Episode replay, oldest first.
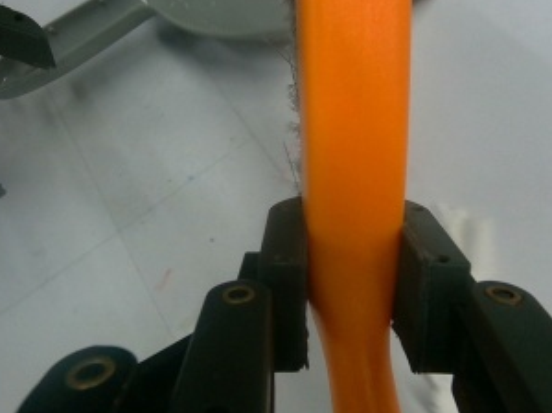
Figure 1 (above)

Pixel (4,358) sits 224mm from the camera.
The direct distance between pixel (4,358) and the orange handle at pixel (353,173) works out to 231mm.
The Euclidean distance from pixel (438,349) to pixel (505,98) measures 168mm.
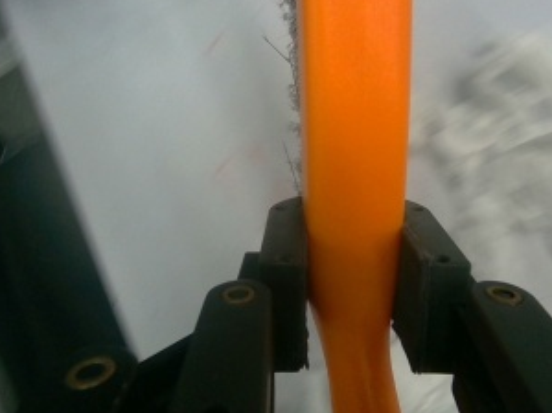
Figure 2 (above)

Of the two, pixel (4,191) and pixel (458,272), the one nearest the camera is pixel (458,272).
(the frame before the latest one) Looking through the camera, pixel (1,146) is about 269mm away.
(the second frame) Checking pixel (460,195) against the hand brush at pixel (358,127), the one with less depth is the hand brush at pixel (358,127).
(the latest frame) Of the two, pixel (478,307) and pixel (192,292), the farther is pixel (192,292).
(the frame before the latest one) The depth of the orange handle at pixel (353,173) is 83mm.
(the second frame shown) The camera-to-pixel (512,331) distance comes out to 58mm.
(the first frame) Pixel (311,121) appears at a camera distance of 83mm.
